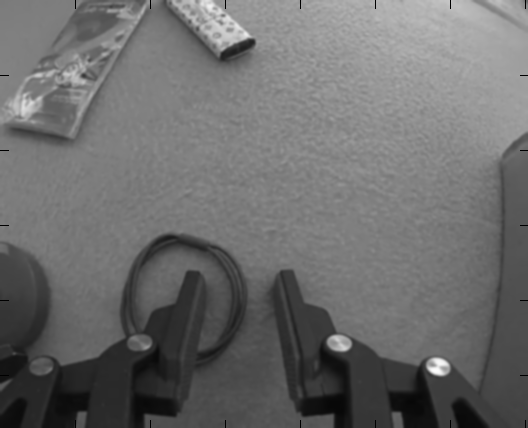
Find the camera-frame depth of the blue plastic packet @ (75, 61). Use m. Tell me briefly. About 0.15 meters from the camera.
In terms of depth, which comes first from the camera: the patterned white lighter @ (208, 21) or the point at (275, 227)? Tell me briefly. Should be the point at (275, 227).
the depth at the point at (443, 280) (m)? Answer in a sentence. I'd estimate 0.13 meters.
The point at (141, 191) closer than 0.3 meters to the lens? Yes.
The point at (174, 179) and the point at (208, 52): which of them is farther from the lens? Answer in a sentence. The point at (208, 52) is further away.
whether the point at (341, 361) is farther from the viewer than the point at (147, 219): No.
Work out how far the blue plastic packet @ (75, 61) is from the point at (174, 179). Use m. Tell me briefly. roughly 0.10 meters
